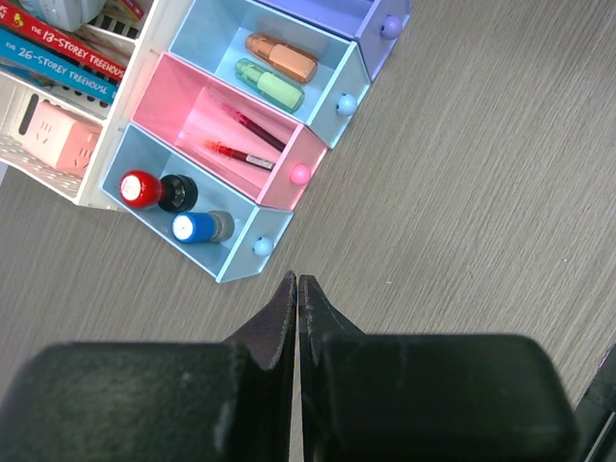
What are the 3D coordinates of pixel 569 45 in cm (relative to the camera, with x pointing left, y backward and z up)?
(-21.7, -31.2, 15.6)

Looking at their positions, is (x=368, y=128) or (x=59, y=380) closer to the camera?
(x=59, y=380)

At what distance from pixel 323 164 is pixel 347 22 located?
0.141 m

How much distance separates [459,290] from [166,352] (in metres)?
0.331

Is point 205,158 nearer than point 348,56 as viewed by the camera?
No

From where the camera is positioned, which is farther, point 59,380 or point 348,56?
point 348,56

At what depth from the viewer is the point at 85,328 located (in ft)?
1.503

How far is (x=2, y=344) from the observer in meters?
0.501

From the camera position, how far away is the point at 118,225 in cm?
45.0

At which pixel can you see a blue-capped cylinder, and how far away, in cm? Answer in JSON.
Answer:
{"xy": [193, 227], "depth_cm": 33.9}

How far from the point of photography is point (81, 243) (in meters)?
0.467

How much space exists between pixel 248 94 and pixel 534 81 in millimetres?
244

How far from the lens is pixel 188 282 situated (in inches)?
16.36

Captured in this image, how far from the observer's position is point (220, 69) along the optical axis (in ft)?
1.348

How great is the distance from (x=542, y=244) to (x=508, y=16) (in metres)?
0.201

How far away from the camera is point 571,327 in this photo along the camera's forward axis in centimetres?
30.1

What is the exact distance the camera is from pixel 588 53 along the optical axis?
12.10 inches

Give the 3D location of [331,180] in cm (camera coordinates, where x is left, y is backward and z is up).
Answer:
(-2.2, -37.0, 5.1)

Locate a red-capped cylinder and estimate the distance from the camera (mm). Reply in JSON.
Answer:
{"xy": [140, 189], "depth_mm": 344}
